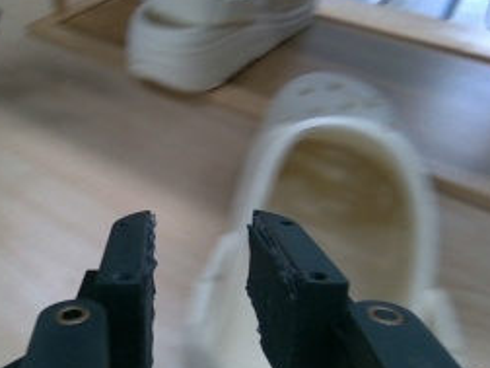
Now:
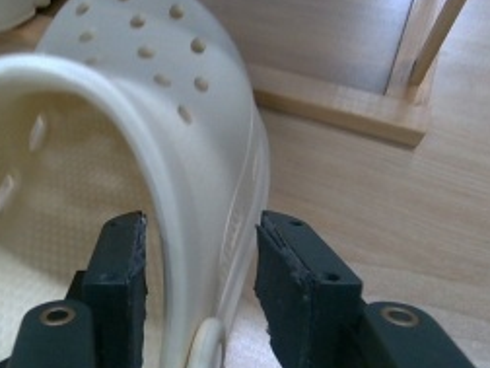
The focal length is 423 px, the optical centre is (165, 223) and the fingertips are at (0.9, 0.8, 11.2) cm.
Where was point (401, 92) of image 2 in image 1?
out of view
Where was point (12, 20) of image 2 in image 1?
[209, 84]
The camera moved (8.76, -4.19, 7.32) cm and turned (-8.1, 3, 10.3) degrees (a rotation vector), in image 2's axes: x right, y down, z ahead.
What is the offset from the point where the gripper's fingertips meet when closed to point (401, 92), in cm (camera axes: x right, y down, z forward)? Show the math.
Match in image 1: out of view, so can't triangulate
Depth by eye ≈ 21.2 cm
Right of the camera = (x − centre x) × depth ÷ focal length = (401 − 165) × 21.2 ÷ 423 = 11.8 cm
Down from the camera = (y − centre y) × depth ÷ focal length = (92 − 223) × 21.2 ÷ 423 = -6.6 cm
Offset = (right, down, depth) − fingertips = (11.8, -6.6, 21.2) − (0.9, 0.8, 11.2) = (10.9, -7.4, 10.0) cm
Between the fingers? no
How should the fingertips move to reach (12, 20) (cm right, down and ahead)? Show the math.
Match in image 1: (209, 84)
Lens distortion: small
With the camera's turn undone = (209, 84) rotated by (8.1, -3, -10.3) degrees = (156, 11)
Parallax in x = 156 − 12 = 144 px
Pixels from centre = 156 − 165 = -9 px
Depth = (focal length × move right − pixels from centre × move ahead) ÷ parallax = (423 × 8.76 − (-9) × 7.32) ÷ 144 = (3705.48 − (-65.88)) ÷ 144 = 3771.36 ÷ 144 = 26.2 cm
Right of the camera = (x − centre x) × depth ÷ focal length = (12 − 165) × 26.2 ÷ 423 = -9.5 cm
Down from the camera = (y − centre y) × depth ÷ focal length = (20 − 223) × 26.2 ÷ 423 = -12.6 cm
Offset = (right, down, depth) − fingertips = (-9.5, -12.6, 26.2) − (0.9, 0.8, 11.2) = (-10.4, -13.4, 15.0) cm
Between the fingers? no
